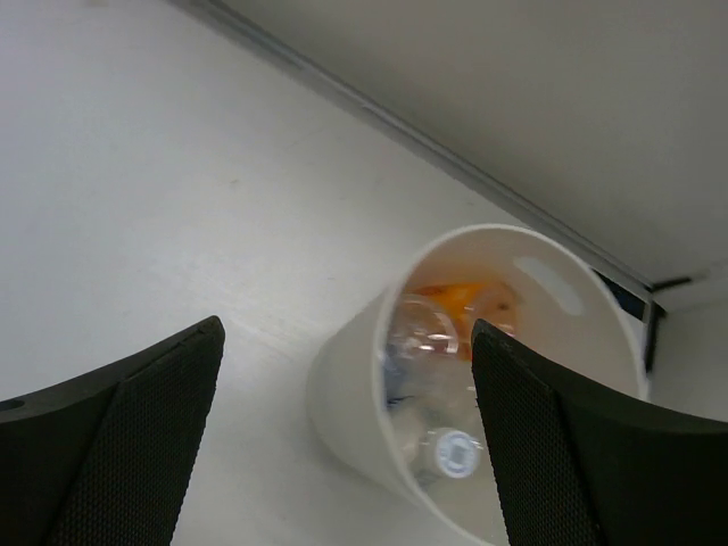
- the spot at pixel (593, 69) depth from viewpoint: 45.0 centimetres
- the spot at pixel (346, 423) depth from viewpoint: 30.7 centimetres
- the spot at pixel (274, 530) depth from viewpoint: 41.5 centimetres
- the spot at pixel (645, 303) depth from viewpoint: 67.0 centimetres
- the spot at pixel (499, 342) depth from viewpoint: 11.9 centimetres
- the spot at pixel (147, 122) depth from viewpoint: 48.2 centimetres
